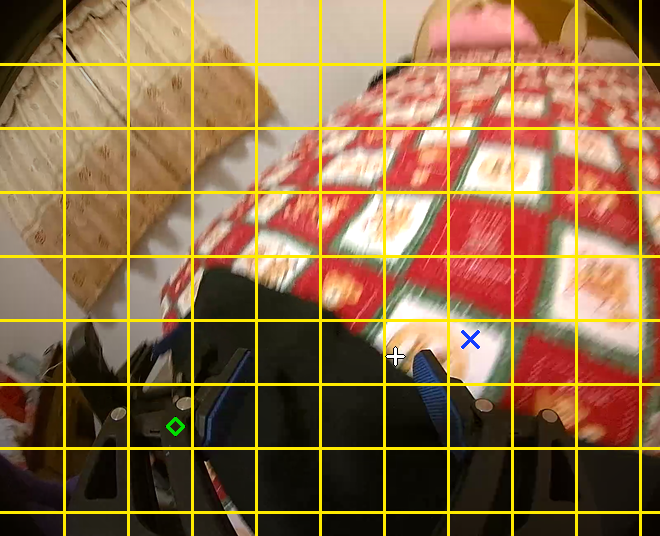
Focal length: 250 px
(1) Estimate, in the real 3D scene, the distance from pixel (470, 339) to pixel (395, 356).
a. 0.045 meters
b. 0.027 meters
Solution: a
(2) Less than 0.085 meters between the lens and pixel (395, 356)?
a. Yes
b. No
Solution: b
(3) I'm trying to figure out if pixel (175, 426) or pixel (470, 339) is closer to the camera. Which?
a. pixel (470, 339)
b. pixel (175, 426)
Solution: b
